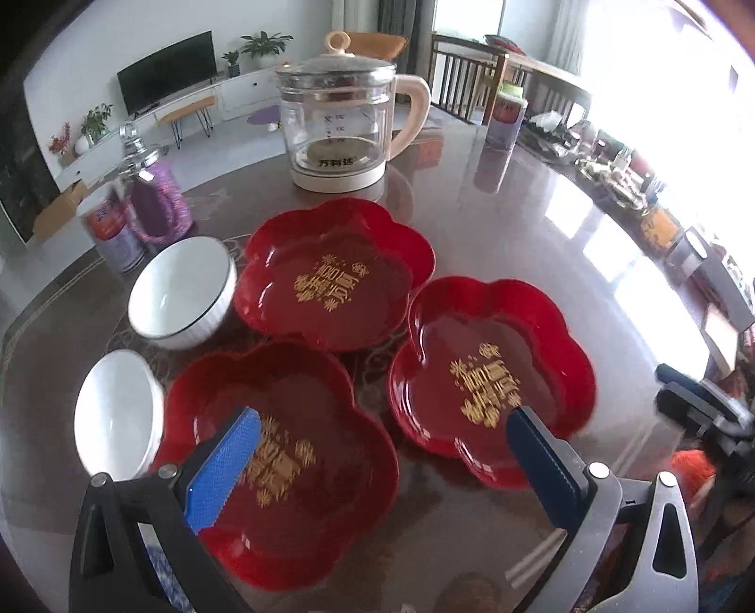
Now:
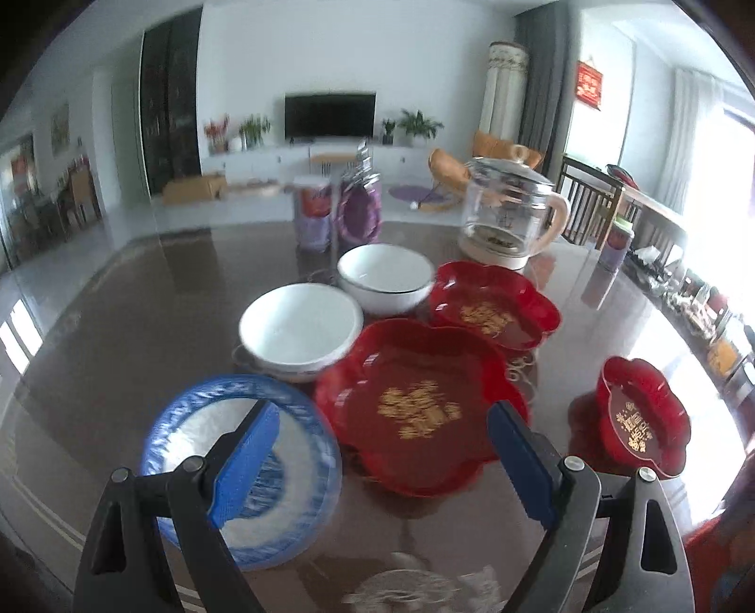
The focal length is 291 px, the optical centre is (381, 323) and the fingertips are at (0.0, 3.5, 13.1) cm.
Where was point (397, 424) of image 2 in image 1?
[252, 489]
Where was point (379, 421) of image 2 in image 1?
[236, 491]
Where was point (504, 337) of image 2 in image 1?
[357, 306]
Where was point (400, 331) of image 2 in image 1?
[211, 371]
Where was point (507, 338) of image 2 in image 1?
[360, 308]
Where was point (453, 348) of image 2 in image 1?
[276, 371]
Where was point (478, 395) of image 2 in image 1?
[329, 421]
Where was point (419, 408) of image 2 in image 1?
[266, 463]
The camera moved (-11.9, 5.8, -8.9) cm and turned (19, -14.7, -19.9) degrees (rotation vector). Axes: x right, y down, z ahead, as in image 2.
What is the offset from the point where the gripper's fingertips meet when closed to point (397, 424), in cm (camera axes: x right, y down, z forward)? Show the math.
In image 1: (252, 489)
Lens distortion: too large to triangulate
Estimated depth ≈ 24.6 cm
Right of the camera ≈ 1.4 cm
Down from the camera ≈ 8.9 cm
From the fingertips = (right, down, depth) - fingertips = (1.4, 8.9, 24.6) - (0.0, 3.5, 13.1) = (1.4, 5.4, 11.5) cm
Between the fingers? no
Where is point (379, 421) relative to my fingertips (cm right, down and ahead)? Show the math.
In image 1: (236, 491)
Lens distortion: too large to triangulate
Estimated depth ≈ 24.7 cm
Right of the camera ≈ -0.2 cm
Down from the camera ≈ 8.6 cm
From the fingertips = (right, down, depth) - fingertips = (-0.2, 8.6, 24.7) - (0.0, 3.5, 13.1) = (-0.2, 5.1, 11.6) cm
Between the fingers? no
